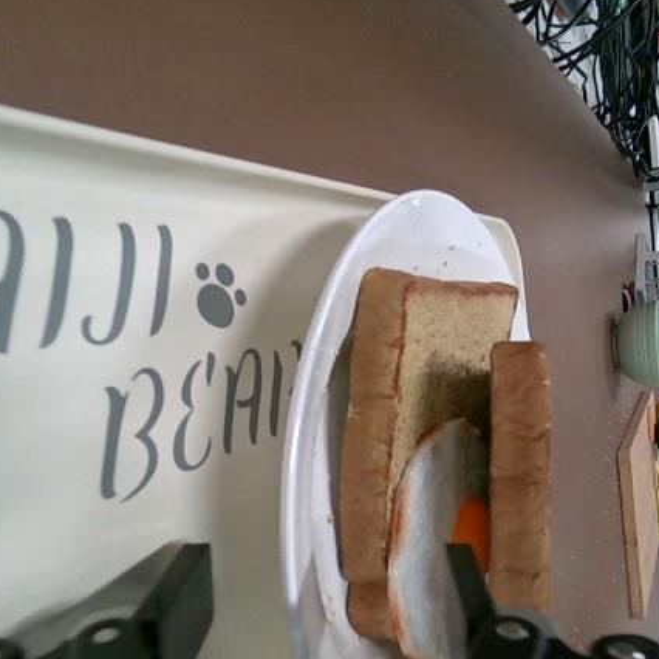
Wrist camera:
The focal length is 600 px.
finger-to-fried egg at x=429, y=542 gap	2.3 in.
